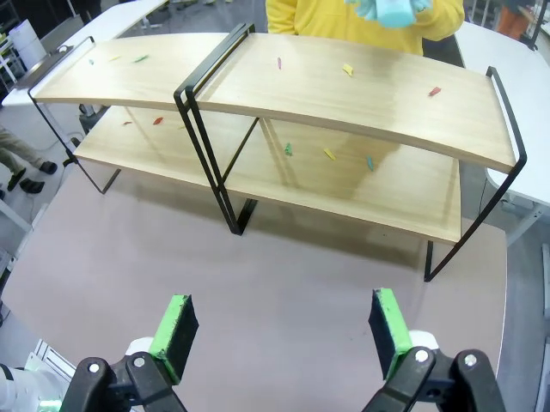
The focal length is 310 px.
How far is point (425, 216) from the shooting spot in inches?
17.68

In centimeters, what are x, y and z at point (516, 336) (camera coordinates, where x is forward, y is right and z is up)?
(105.6, 112.4, -58.4)

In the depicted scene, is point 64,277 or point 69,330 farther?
point 64,277

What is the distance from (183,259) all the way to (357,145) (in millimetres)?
415

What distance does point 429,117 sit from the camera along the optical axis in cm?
31.9

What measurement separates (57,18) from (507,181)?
19.396 feet

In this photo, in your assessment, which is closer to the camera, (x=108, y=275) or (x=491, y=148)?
(x=491, y=148)

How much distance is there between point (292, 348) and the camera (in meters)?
0.516

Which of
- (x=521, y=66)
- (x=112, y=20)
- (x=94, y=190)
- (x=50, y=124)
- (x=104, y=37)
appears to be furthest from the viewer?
(x=112, y=20)

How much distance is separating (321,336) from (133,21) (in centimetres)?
189.1

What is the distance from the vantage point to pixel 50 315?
573 mm

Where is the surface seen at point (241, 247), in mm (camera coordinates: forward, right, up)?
(630, -70, -72)

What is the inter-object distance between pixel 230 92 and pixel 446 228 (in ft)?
1.225

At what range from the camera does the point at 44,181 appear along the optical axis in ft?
6.190

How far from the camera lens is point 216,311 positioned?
22.19 inches

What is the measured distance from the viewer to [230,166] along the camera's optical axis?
53.6 cm

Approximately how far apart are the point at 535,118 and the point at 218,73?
106.3 centimetres

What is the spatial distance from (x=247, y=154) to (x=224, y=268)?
229mm

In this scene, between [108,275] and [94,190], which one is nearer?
[108,275]

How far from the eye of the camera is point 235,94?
363 mm

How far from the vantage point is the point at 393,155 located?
521mm

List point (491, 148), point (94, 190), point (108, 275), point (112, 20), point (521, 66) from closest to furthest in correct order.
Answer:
point (491, 148) < point (108, 275) < point (94, 190) < point (521, 66) < point (112, 20)

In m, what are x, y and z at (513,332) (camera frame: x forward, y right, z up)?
(1.067, 1.110, -0.562)
